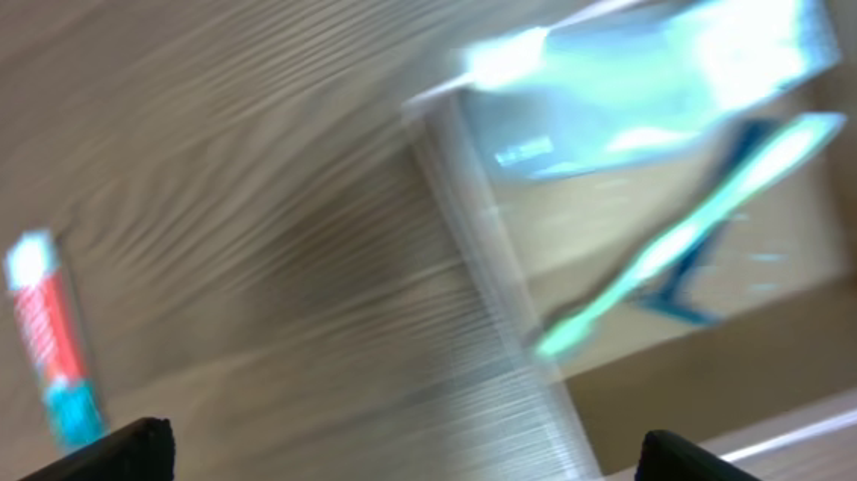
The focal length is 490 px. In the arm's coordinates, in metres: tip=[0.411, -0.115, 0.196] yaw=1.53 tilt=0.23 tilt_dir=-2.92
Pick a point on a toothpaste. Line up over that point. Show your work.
Toothpaste: at (32, 269)
Going straight down, the gripper lands at: (422, 251)
Offset right in the picture ≈ -0.237 m
Offset up in the picture ≈ -0.015 m
Picture right, in the arm's axes = (cos(yaw), sin(yaw)) = (cos(1.53), sin(1.53)) = (0.041, 0.999)
Picture up, in the arm's axes = (-sin(yaw), cos(yaw)) = (-0.999, 0.041)
Move = offset right × picture right + offset up × picture up = -0.237 × (0.041, 0.999) + (-0.015) × (-0.999, 0.041) = (0.005, -0.237) m
Target = tip + move = (0.411, -0.115) + (0.005, -0.237) = (0.416, -0.352) m
Distance to move = √(0.005² + (-0.237)²) = 0.237 m
Lined up already (within 0.02 m)? 0.237 ≥ 0.02, so no
